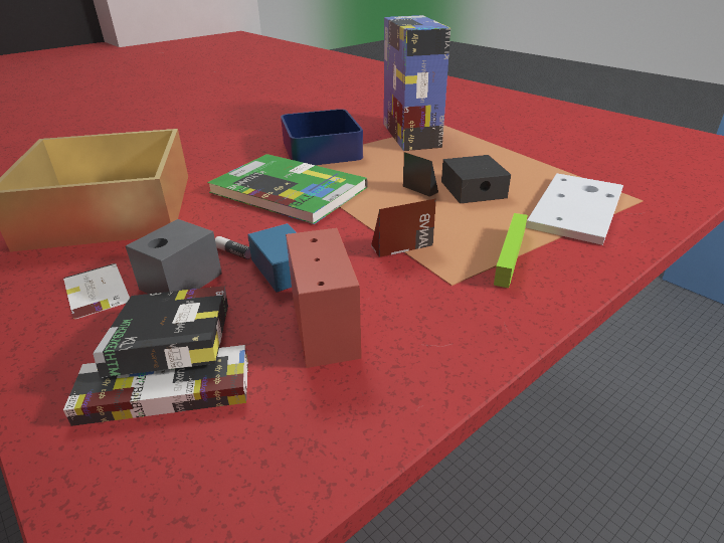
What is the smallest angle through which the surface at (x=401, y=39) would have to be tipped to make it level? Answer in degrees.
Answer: 90
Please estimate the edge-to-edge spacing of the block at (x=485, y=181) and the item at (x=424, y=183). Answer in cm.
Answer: 1.6
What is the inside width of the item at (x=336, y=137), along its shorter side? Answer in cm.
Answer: 11.0
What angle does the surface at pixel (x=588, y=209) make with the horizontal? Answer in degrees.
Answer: 0
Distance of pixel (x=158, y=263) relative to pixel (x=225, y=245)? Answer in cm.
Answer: 10.9
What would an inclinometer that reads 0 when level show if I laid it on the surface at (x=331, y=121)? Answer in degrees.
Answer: 90
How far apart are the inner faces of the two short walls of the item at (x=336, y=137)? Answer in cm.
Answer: 12.6
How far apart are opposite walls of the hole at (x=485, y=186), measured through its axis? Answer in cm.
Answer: 1.5
